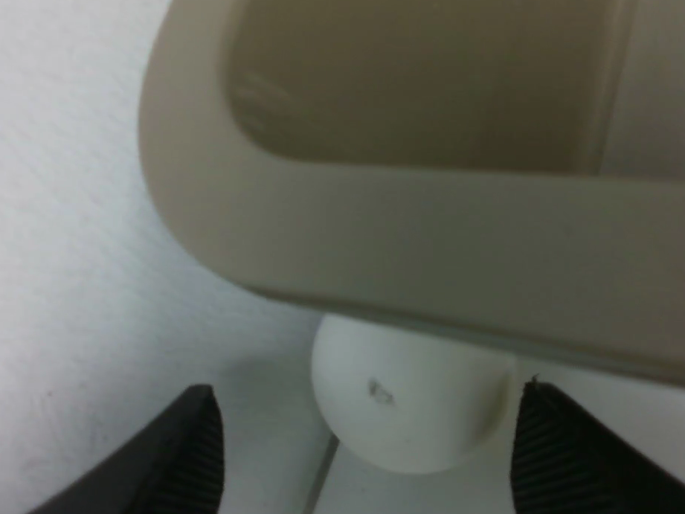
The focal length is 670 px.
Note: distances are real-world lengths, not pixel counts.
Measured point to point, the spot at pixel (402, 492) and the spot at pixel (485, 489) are 1.8 cm apart.
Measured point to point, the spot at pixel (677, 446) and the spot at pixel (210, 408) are 8.3 cm apart.
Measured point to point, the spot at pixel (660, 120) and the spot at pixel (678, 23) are 2.7 cm apart.
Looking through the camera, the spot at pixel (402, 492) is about 14.2 cm away.
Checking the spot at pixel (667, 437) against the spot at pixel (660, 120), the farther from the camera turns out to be the spot at pixel (660, 120).
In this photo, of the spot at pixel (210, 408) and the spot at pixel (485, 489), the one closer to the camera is the spot at pixel (210, 408).
